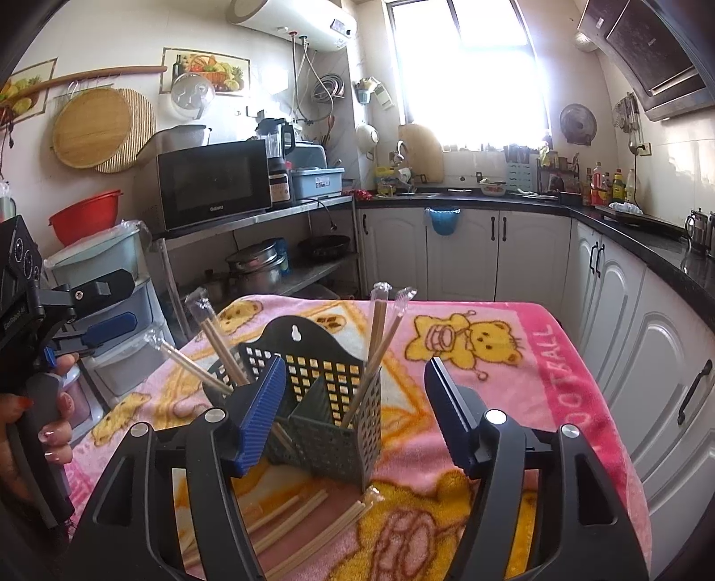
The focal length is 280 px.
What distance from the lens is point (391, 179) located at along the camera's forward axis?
179.9 cm

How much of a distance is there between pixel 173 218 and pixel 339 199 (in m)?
0.93

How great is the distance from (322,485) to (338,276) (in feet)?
5.06

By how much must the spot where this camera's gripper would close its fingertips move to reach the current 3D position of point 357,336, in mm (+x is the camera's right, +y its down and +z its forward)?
(4, 44, 386)

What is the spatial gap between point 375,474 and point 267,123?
130.1 cm

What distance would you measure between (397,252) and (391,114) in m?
1.13

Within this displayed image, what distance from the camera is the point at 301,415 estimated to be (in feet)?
0.75

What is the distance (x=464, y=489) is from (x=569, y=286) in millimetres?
1335

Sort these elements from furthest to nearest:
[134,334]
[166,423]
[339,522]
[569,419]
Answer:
[134,334] > [166,423] > [569,419] > [339,522]

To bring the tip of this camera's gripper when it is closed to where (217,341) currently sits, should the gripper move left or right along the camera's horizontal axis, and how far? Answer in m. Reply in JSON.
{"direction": "left", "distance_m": 0.116}

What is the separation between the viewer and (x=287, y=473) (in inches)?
9.99

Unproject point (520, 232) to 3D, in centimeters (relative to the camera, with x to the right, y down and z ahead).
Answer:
(84.7, -31.5, 119.8)

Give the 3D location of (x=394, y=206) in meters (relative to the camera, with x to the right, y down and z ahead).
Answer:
(0.224, -0.496, 1.496)

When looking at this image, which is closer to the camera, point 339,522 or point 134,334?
point 339,522

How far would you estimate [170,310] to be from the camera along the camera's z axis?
2.913 ft

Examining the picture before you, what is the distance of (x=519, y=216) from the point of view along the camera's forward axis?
3.843 ft

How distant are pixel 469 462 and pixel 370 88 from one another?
2181 mm

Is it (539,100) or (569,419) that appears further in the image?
(539,100)

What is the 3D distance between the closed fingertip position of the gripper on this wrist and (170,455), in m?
0.09

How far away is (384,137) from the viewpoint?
184.3cm

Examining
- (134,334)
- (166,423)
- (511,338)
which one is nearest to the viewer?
(166,423)

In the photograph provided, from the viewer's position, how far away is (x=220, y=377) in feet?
0.86

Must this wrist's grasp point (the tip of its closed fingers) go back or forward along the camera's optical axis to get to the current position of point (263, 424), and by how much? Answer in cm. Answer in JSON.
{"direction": "back", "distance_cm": 4.1}

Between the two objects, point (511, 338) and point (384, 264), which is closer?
point (511, 338)

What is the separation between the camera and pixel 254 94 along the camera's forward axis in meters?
1.21

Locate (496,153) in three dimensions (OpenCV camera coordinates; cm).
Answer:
(97.5, -97.0, 153.2)

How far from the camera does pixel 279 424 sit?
225mm
